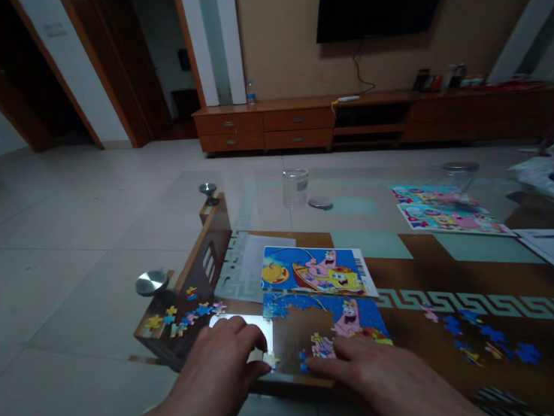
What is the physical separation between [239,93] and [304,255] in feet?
5.880

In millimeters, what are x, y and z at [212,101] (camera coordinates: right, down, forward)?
(-502, -1112, 1682)

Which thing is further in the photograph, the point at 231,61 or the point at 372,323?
the point at 231,61

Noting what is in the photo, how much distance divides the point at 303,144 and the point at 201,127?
75.2 cm

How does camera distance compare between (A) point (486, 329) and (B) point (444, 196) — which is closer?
(A) point (486, 329)

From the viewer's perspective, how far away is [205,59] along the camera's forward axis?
4.804ft

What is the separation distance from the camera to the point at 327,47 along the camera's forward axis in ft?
4.930

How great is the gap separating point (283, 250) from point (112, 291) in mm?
705

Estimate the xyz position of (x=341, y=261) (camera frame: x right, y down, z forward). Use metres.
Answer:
(0.103, 0.114, 0.426)

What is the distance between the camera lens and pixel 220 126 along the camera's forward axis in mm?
1536

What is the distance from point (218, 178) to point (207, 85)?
0.982 metres

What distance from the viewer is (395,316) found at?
26.92 inches

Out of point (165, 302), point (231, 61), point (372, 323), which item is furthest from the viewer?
point (231, 61)

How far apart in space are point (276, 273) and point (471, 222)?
40.0 centimetres

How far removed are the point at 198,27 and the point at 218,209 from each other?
1.730m

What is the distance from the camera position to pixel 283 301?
361mm

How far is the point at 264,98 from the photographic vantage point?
1695mm

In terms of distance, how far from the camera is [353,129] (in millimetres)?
1633

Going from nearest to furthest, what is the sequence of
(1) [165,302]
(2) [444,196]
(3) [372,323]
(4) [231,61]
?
(3) [372,323] < (1) [165,302] < (2) [444,196] < (4) [231,61]

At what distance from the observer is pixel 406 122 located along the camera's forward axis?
161.9cm

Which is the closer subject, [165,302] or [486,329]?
[486,329]

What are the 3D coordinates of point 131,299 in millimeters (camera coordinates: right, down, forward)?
(-459, 379, 726)

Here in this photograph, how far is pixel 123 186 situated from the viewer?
1523 millimetres
